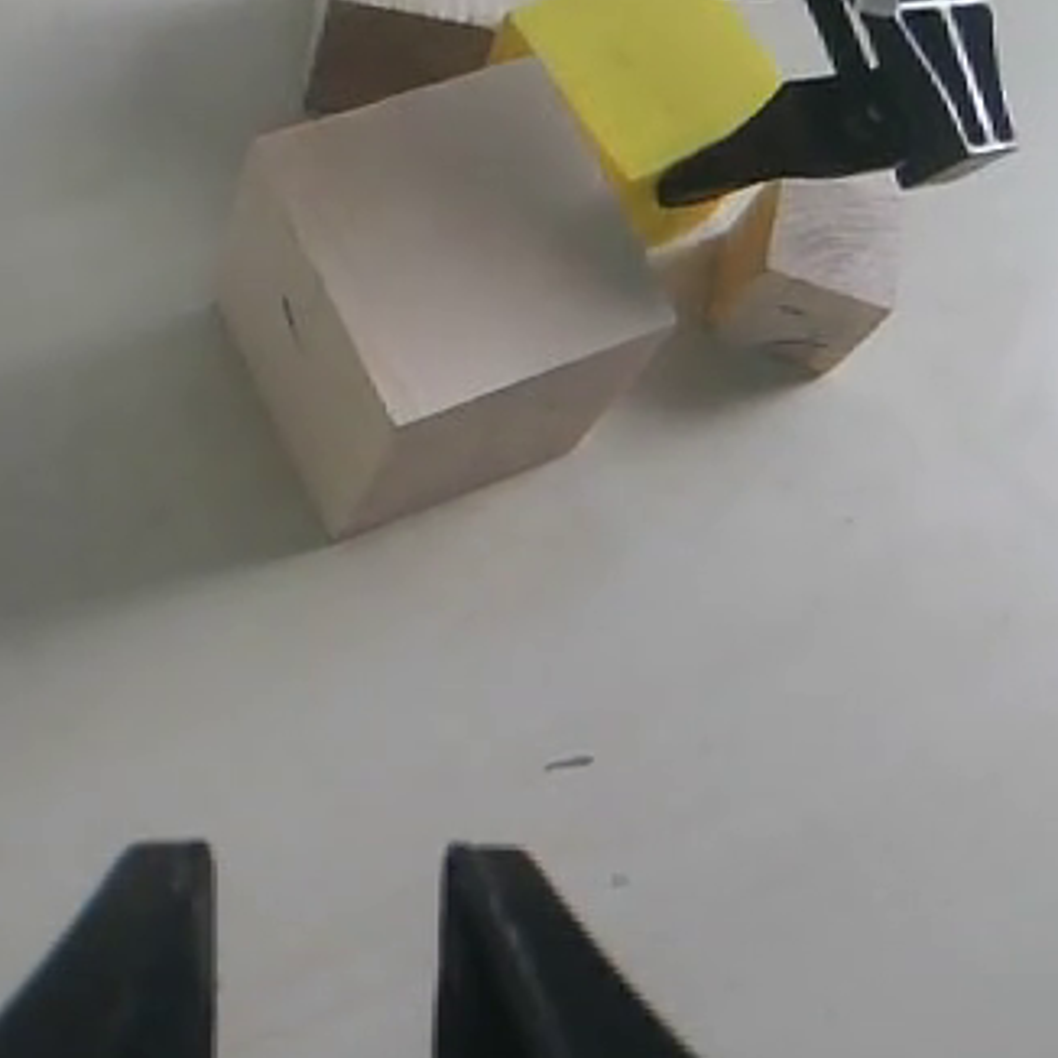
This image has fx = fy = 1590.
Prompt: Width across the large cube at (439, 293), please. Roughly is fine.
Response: ~10 cm.

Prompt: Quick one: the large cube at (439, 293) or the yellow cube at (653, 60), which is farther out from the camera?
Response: The yellow cube.

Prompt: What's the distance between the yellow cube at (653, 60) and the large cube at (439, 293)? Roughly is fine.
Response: ~11 cm.

